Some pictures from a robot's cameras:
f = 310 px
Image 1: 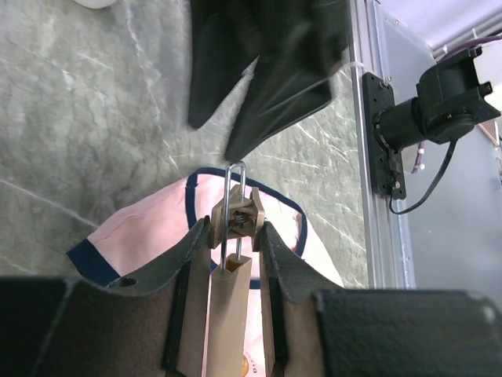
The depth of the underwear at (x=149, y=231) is 24.5 cm.
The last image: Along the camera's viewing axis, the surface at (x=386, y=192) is 43.3 cm out.
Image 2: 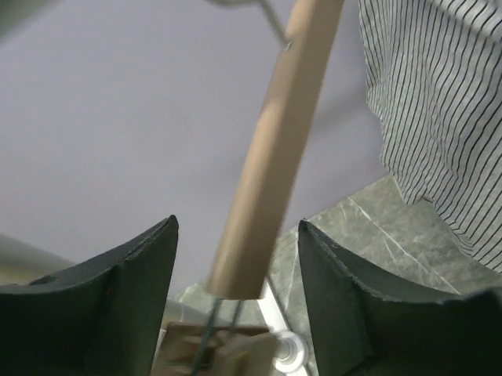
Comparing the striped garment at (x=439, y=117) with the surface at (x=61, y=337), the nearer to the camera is the surface at (x=61, y=337).
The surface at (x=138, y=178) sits 37.6 cm from the camera.
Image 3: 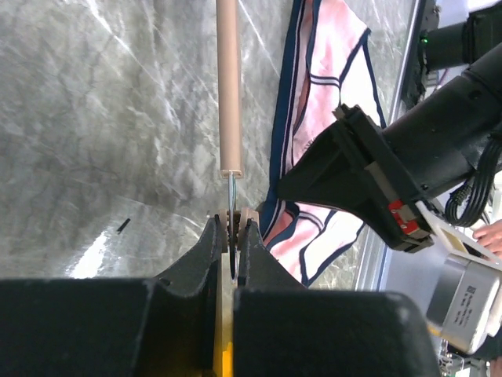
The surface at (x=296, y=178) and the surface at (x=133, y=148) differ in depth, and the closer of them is the surface at (x=133, y=148).
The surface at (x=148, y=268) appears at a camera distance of 20.1 cm.
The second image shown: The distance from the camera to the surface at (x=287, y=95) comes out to 12.6 cm.
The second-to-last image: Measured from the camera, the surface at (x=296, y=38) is 13.2 cm away.
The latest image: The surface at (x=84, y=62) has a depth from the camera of 16.8 cm.
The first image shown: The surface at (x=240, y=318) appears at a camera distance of 15.7 cm.
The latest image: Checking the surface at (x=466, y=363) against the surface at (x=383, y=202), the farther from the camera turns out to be the surface at (x=466, y=363).
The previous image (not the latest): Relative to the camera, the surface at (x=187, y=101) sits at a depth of 32.4 cm.
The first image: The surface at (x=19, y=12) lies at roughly 23.7 cm from the camera.
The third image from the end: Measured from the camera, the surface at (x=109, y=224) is 23.3 cm away.
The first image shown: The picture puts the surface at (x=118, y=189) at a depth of 24.6 cm.
